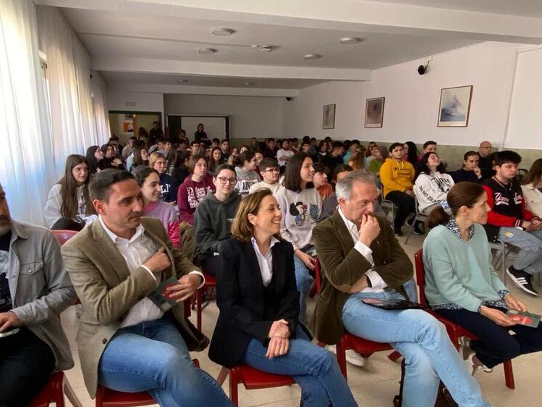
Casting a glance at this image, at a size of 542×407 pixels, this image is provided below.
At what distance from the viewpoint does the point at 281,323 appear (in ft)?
5.34

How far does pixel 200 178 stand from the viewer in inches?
142

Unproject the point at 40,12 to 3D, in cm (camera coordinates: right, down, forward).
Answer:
(-238, -196, 355)

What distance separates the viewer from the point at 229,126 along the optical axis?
13.7 metres

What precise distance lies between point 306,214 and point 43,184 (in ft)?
7.90

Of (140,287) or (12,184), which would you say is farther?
(12,184)

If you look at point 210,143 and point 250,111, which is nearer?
point 210,143

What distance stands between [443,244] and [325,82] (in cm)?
1001

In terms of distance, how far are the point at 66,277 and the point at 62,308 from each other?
5.4 inches

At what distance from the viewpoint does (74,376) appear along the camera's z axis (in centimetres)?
214

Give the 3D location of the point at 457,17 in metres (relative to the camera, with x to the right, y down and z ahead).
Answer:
(2.29, -2.30, 4.80)

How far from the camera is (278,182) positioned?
11.3ft

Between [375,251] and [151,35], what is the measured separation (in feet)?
18.2

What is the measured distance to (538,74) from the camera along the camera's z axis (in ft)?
19.3

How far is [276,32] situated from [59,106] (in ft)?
11.3

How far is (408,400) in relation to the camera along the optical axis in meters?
1.72

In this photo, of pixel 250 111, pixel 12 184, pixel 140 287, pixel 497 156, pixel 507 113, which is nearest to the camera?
pixel 140 287

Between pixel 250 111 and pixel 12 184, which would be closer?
pixel 12 184

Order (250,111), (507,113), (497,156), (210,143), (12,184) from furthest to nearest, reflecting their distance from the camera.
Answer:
(250,111) > (210,143) > (507,113) > (497,156) > (12,184)

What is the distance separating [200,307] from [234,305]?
974 mm

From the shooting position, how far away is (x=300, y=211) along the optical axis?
305cm

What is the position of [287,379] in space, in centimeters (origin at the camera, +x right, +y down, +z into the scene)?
(7, 76, 156)

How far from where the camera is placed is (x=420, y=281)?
216 cm
